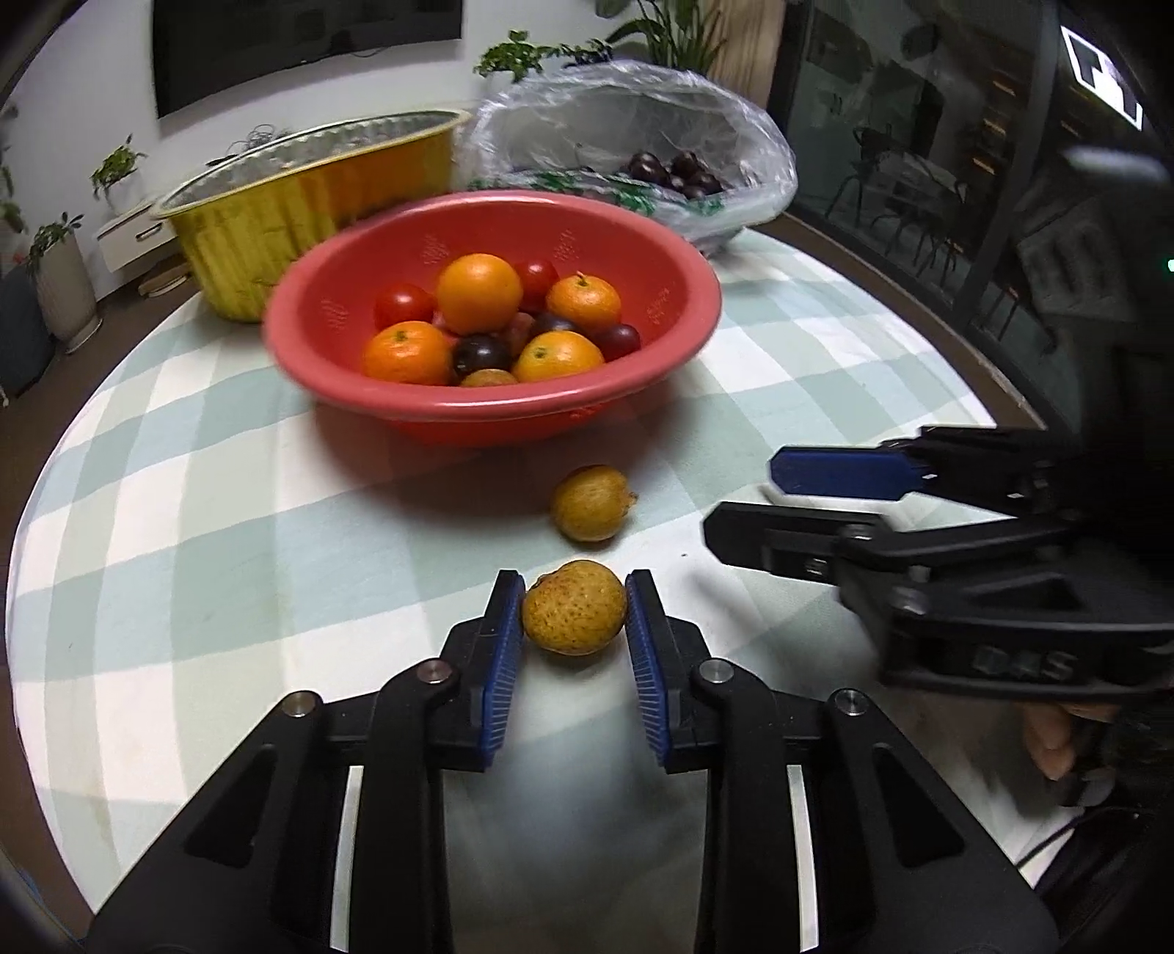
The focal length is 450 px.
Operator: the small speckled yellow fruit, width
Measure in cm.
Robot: 2.8 centimeters
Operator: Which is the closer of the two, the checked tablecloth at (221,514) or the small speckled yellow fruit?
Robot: the small speckled yellow fruit
